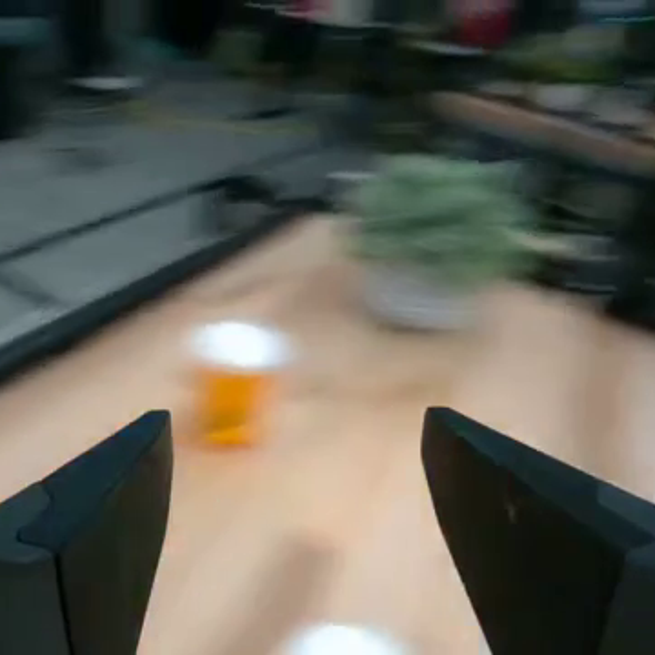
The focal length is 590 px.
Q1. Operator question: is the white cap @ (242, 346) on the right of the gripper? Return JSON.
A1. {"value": false}

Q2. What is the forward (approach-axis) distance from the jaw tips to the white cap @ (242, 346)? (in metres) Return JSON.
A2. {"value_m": 0.219}

